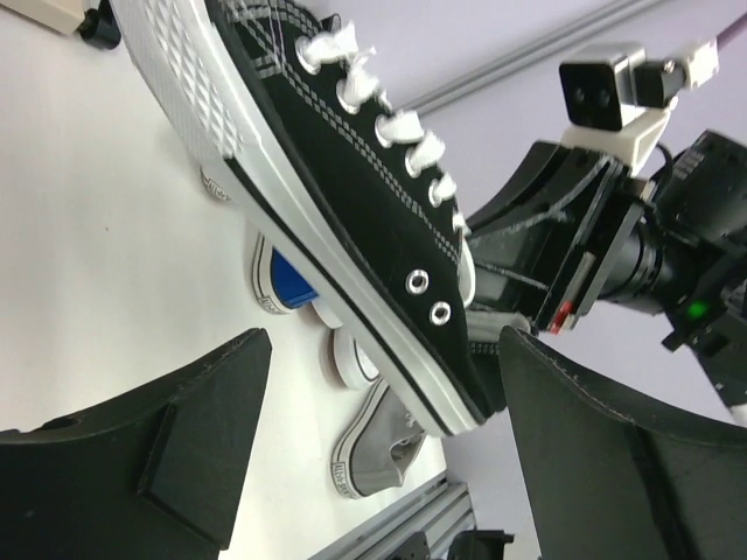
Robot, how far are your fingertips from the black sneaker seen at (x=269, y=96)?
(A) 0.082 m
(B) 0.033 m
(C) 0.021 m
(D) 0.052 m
A
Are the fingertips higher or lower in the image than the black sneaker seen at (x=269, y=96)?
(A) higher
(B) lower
B
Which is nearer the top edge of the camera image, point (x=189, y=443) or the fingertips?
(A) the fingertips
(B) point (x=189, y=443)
A
